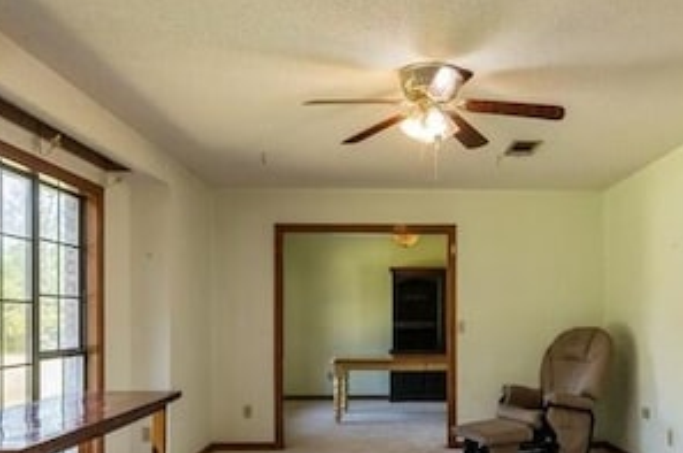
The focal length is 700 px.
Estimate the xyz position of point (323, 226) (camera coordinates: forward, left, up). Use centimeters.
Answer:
(638, 14, -2)

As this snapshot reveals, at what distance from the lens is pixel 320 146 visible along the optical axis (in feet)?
15.6

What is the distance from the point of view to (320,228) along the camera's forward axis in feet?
20.9

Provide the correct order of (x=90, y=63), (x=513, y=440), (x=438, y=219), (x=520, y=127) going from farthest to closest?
1. (x=438, y=219)
2. (x=513, y=440)
3. (x=520, y=127)
4. (x=90, y=63)

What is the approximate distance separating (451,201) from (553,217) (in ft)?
3.06

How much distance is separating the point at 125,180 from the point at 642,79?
3.43 m

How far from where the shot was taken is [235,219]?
648 cm

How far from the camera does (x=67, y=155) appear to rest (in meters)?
4.42

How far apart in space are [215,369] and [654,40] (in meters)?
4.65

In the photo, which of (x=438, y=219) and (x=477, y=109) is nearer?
(x=477, y=109)

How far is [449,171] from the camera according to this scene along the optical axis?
5.55 meters

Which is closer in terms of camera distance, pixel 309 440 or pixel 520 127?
pixel 520 127

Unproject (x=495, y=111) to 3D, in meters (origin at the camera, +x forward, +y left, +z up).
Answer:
(3.13, -0.69, 0.50)

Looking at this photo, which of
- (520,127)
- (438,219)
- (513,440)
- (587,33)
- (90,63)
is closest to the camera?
(587,33)

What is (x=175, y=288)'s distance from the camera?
5.33 metres

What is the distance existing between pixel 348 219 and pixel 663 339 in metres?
2.85

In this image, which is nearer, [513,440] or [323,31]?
[323,31]

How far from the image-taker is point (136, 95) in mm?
3806

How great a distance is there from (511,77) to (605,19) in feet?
2.22

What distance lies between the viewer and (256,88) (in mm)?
3607

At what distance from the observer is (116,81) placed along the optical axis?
11.8 ft

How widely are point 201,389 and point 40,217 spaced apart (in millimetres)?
2241

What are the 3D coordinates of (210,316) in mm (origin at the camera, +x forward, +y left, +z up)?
(6270, 1133, -807)
